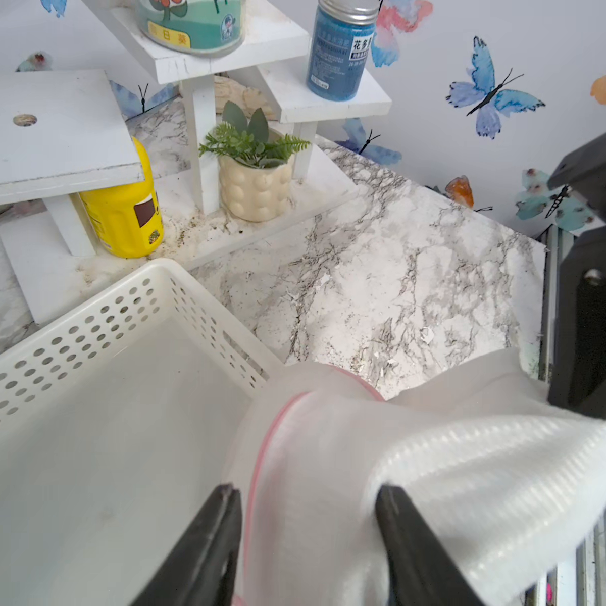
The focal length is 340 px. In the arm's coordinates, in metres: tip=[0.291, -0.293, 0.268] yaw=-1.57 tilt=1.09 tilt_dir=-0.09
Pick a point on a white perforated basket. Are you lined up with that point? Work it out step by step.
White perforated basket: at (111, 315)
Spot straight below the gripper: (258, 545)
Gap right in the picture ≈ -0.155 m
Gap up in the picture ≈ 0.169 m
Picture right, in the arm's axes = (cos(yaw), sin(yaw)) = (cos(-1.57), sin(-1.57)) = (0.001, -1.000)
Picture up, in the arm's axes = (-sin(yaw), cos(yaw)) = (1.000, 0.001)
Move = gap right × picture right + gap up × picture up = -0.155 × (0.001, -1.000) + 0.169 × (1.000, 0.001) = (0.169, 0.155) m
Target = tip + move = (0.291, -0.293) + (0.169, 0.155) = (0.460, -0.138) m
Distance to move = √(0.169² + 0.155²) = 0.229 m
Lined up (within 0.02 m)? 0.229 ≥ 0.02, so no
